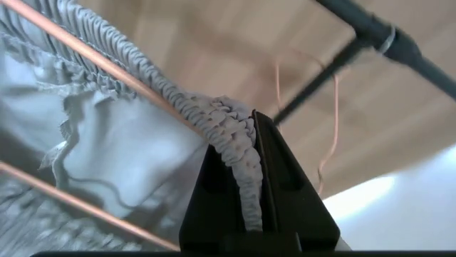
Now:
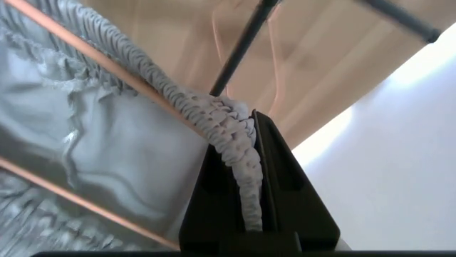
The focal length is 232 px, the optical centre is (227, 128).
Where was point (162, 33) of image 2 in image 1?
[227, 68]
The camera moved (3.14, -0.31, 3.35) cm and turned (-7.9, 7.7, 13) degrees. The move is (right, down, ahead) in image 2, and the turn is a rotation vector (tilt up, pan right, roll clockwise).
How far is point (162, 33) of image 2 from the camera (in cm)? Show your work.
Match in image 1: (227, 68)
Lens distortion: small
With the camera's turn undone = (227, 68) rotated by (7.9, -7.7, -13) degrees = (177, 37)
Disparity in x = 177 - 162 = 15 px
Pixels from centre = 177 - 227 = -50 px
Depth = (focal length * move right - pixels from centre * move ahead) / disparity = (232 * 3.14 - (-50) * 3.35) / 15 = (728.48 - (-167.5)) / 15 = 895.98 / 15 = 59.7 cm
